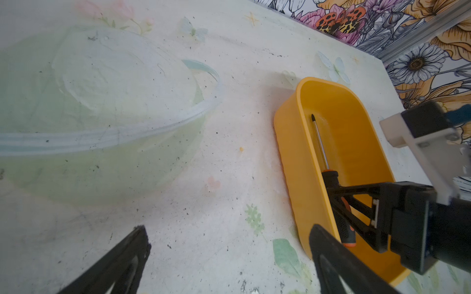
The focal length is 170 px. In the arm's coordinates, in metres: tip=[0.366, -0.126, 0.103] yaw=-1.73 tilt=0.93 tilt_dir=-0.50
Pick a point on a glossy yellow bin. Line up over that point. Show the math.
Glossy yellow bin: at (322, 98)
Where the gripper would land: (192, 228)
Error right in the picture ≈ 0.205 m
Error up in the picture ≈ 0.188 m
Picture right, in the arm's axes = (cos(yaw), sin(yaw)) = (cos(-1.73), sin(-1.73)) = (-0.159, -0.987)
Picture up, in the arm's axes = (-sin(yaw), cos(yaw)) = (0.987, -0.159)
Move = error right × picture right + error up × picture up = 0.205 × (-0.159, -0.987) + 0.188 × (0.987, -0.159) = (0.153, -0.232) m
Target = tip + move = (0.366, -0.126) + (0.153, -0.232) = (0.519, -0.358) m
Distance to move = √(0.153² + (-0.232)²) = 0.278 m
Already lined up (within 0.02 m)? 0.278 ≥ 0.02, so no
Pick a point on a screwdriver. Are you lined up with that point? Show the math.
Screwdriver: at (329, 174)
Where the gripper would land: (192, 228)
Error right in the picture ≈ 0.210 m
Error up in the picture ≈ 0.068 m
Picture right, in the arm's axes = (cos(yaw), sin(yaw)) = (cos(-1.73), sin(-1.73)) = (-0.159, -0.987)
Picture up, in the arm's axes = (-sin(yaw), cos(yaw)) = (0.987, -0.159)
Move = error right × picture right + error up × picture up = 0.210 × (-0.159, -0.987) + 0.068 × (0.987, -0.159) = (0.034, -0.218) m
Target = tip + move = (0.366, -0.126) + (0.034, -0.218) = (0.400, -0.344) m
Distance to move = √(0.034² + (-0.218)²) = 0.221 m
Lined up (within 0.02 m)? 0.221 ≥ 0.02, so no
